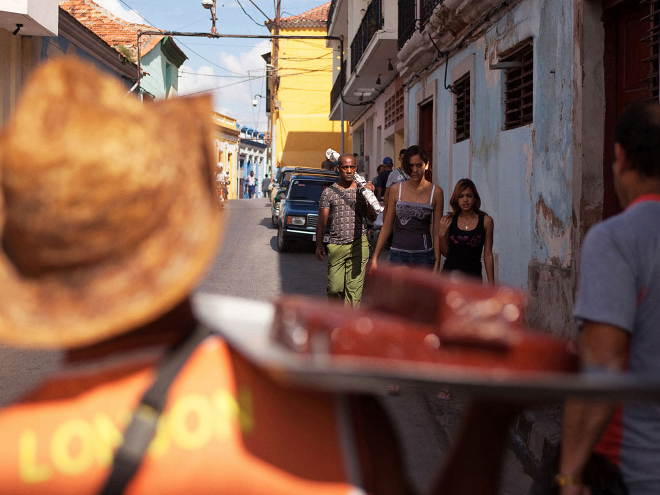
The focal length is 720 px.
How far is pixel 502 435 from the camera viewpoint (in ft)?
4.75

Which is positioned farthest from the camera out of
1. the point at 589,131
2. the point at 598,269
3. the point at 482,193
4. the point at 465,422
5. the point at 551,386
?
the point at 482,193

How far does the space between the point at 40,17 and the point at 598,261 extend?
1509cm

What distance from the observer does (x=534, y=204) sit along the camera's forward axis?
25.9ft

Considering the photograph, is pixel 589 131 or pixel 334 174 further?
pixel 334 174

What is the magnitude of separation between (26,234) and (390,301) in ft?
2.04

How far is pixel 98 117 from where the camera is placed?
3.78ft

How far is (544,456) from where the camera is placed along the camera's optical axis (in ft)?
14.5

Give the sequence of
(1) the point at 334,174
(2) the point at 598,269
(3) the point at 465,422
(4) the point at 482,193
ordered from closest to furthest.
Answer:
1. (3) the point at 465,422
2. (2) the point at 598,269
3. (4) the point at 482,193
4. (1) the point at 334,174

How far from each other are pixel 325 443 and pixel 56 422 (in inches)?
17.2

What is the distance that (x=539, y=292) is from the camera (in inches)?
293

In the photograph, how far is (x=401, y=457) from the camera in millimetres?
1397

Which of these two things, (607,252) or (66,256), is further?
(607,252)

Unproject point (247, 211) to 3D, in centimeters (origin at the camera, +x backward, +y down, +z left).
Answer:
(-3157, -155, 362)

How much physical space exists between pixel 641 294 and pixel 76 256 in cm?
142

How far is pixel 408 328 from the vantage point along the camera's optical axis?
1.09m

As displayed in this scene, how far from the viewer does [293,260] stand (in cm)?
1500

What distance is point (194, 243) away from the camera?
1203 millimetres

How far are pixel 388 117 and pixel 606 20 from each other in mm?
14047

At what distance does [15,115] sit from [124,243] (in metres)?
0.27

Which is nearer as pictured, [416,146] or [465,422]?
[465,422]

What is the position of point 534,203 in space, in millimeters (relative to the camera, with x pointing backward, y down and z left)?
(-7915, -481, -2230)

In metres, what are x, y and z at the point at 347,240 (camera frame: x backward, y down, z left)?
(-7.16, -0.07, -0.17)
